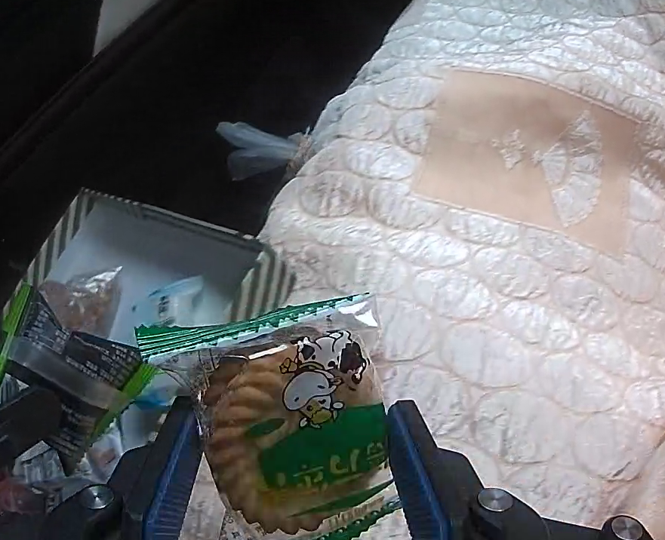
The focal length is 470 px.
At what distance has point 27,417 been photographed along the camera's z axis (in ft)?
0.428

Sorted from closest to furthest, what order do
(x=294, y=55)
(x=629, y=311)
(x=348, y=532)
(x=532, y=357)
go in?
(x=348, y=532), (x=532, y=357), (x=629, y=311), (x=294, y=55)

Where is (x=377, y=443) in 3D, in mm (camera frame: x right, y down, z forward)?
(12, 43, 111)

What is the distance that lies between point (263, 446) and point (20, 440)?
0.095 m

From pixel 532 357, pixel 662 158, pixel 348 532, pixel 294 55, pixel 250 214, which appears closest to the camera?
pixel 348 532

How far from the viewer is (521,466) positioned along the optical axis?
0.546ft

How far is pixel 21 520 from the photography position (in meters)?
0.063

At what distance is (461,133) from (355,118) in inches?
2.67

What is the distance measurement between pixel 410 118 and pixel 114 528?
0.883 feet

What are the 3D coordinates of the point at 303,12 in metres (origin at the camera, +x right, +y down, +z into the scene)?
(-0.036, -0.387, 0.619)

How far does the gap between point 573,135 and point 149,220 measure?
0.937ft

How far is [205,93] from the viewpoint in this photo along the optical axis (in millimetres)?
460

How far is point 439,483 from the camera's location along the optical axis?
0.267ft

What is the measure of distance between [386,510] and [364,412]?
3.1 centimetres

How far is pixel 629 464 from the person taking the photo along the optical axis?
0.152 meters

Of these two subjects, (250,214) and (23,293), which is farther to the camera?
(250,214)

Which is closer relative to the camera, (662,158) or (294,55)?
(662,158)

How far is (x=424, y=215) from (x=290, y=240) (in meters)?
0.077

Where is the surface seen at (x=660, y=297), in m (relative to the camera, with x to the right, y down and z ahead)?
(0.188, 0.012, 0.218)

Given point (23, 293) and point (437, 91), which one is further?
point (437, 91)

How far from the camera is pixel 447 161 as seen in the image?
0.882ft

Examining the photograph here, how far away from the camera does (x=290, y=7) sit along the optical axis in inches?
22.24

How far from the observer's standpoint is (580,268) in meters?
0.227
